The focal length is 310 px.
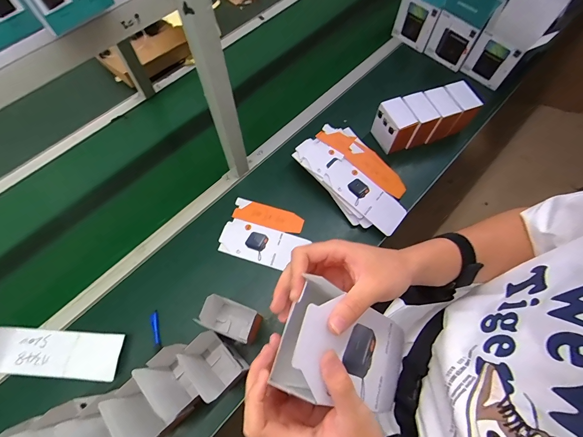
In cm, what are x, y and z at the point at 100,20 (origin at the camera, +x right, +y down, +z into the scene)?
(-24.5, -25.4, 39.4)

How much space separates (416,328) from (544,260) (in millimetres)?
181

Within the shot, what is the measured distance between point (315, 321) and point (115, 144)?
1.02 m

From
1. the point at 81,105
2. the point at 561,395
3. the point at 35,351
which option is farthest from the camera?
the point at 81,105

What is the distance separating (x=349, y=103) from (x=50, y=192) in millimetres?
1219

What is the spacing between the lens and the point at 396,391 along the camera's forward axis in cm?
38.5

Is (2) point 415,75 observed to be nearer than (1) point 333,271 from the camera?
No

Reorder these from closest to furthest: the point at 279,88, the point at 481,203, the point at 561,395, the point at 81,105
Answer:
the point at 561,395 → the point at 81,105 → the point at 481,203 → the point at 279,88

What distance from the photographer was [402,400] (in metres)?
0.38

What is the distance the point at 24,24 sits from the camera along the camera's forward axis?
346mm

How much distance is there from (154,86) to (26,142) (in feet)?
1.50

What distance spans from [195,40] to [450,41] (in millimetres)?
830

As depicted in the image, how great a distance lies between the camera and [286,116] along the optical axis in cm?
210.7

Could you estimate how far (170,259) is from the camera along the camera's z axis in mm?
740

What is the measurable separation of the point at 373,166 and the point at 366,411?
654mm

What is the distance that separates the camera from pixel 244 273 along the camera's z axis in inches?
30.49

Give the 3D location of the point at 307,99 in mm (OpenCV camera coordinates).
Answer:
(99, -751, 1941)

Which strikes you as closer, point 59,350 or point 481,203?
point 59,350

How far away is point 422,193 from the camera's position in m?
0.82

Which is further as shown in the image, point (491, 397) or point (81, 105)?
point (81, 105)

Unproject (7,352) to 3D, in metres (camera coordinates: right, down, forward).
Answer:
(-0.600, 0.283, 0.650)

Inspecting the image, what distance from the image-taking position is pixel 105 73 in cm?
105.3

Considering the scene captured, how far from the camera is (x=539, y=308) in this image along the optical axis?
11.01 inches
